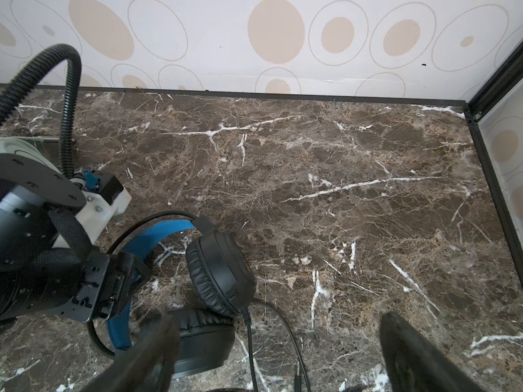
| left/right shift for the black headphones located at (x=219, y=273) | 0.063 meters left. |
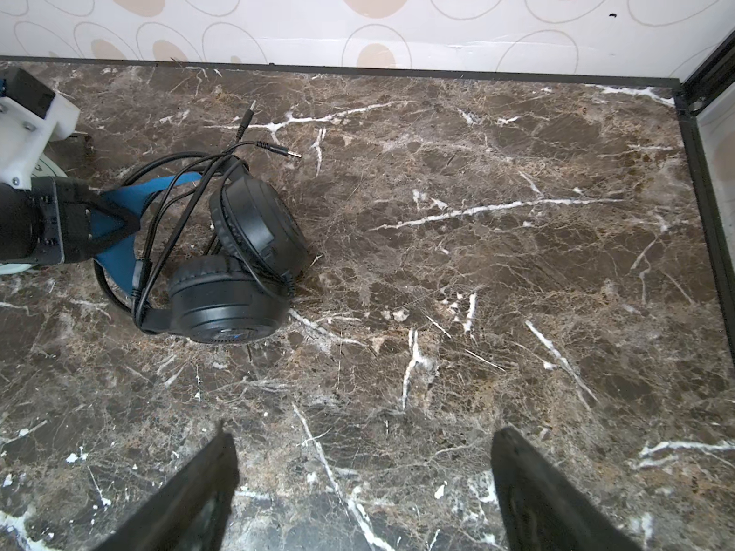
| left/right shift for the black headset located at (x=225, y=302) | 0.106 meters left. |
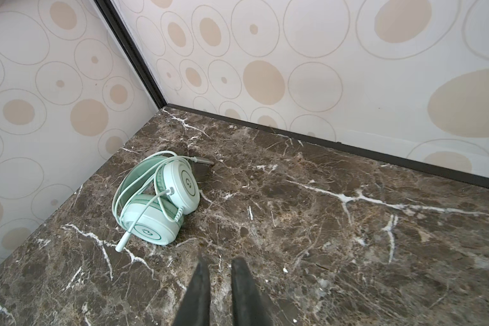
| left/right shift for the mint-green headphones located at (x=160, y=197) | 0.100 meters left. |
